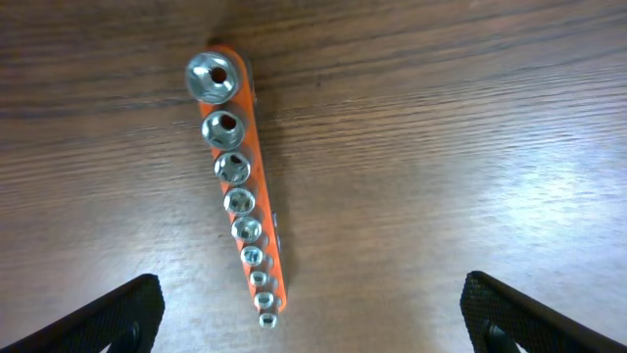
The estimated depth of point 354,41 from the camera is 11.3 centimetres.
Checking point 559,278 against point 98,301, the one with less depth is point 98,301.
Along the camera's viewing axis, point 98,60 is 11.2 centimetres out.
The depth at point 102,332 is 6.9 centimetres.
The camera sees point 152,81 at a depth of 11.6 centimetres.
From the lens, point 432,184 is about 13.9 centimetres away.
A straight line from point 354,41 to point 559,278 would be 16.5 centimetres long.
